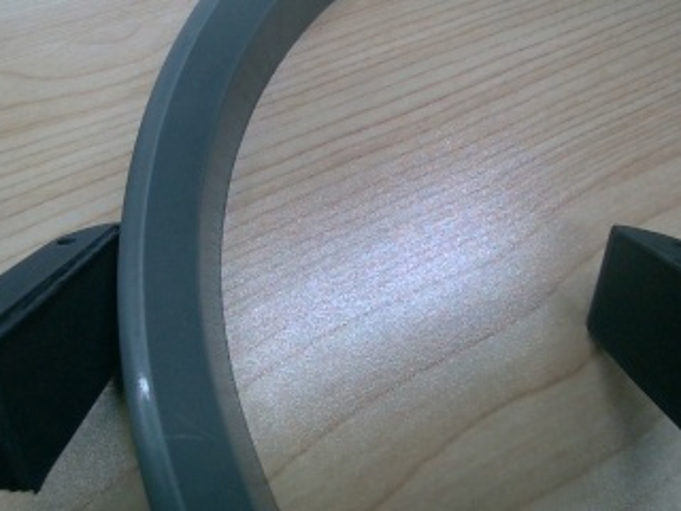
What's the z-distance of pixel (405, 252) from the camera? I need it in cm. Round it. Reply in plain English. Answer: Measured from the camera, pixel (405, 252) is 10 cm away.
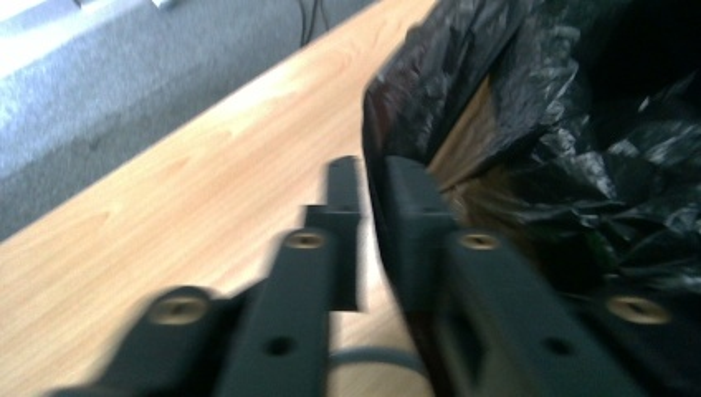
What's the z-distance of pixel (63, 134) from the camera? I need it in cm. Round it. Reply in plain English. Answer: Measured from the camera, pixel (63, 134) is 112 cm away.
